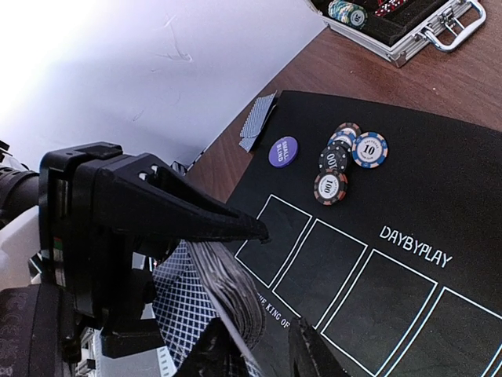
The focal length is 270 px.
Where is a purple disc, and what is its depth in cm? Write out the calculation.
Location: (283, 152)
Edge pixels: (271, 164), (295, 139)
Size in pixels = sqrt((295 - 271)^2 + (164 - 139)^2) = 35 px
Actual size: about 4.7 cm
Distance from the camera = focal length * actual size / size in pixels = 270 * 4.7 / 35 = 36.3 cm
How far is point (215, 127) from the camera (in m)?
0.589
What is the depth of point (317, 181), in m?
0.293
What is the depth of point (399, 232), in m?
0.213
